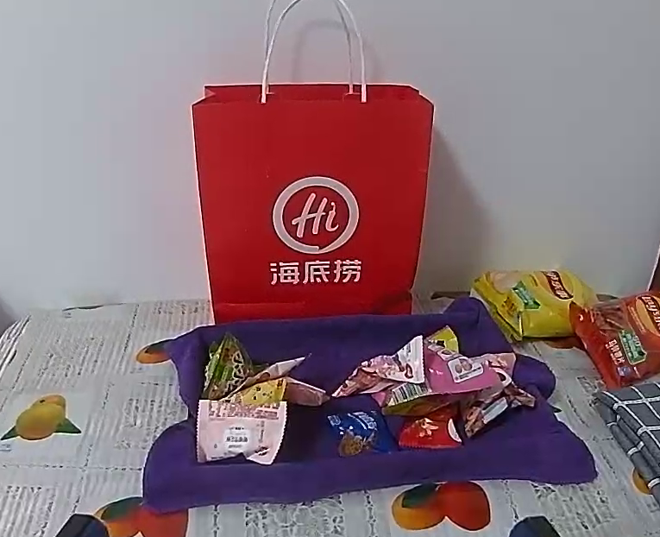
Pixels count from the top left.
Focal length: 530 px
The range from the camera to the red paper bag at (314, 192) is 20 inches.
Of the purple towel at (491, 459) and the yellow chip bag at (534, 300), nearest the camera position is the purple towel.
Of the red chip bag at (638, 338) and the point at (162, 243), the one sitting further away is the point at (162, 243).
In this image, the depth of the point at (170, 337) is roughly 24 inches.
